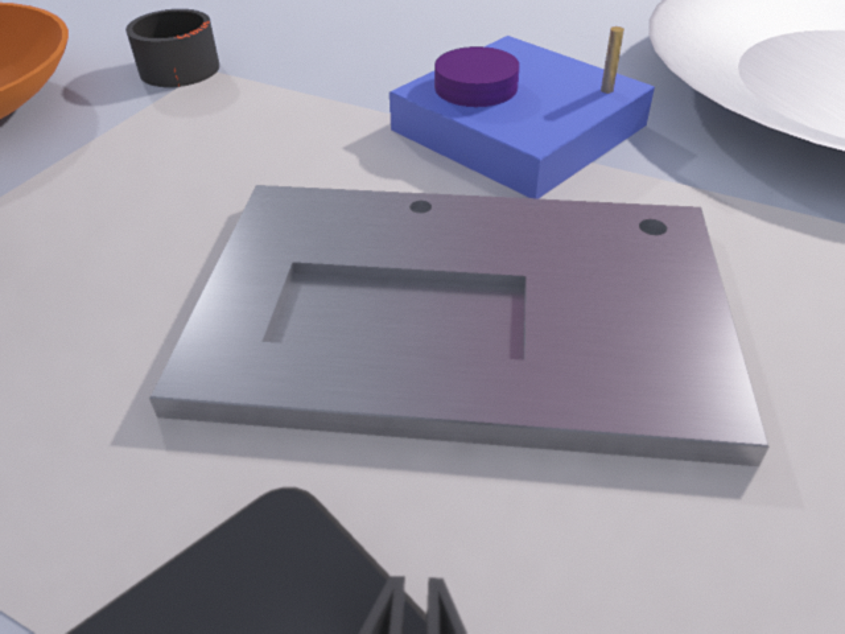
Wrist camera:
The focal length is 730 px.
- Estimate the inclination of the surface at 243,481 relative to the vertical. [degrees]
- 90 degrees
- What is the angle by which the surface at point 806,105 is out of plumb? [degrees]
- 90 degrees
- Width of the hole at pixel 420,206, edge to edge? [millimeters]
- 9 mm
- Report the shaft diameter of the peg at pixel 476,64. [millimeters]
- 37 mm
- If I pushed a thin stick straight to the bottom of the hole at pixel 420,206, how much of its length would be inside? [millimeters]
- 3 mm
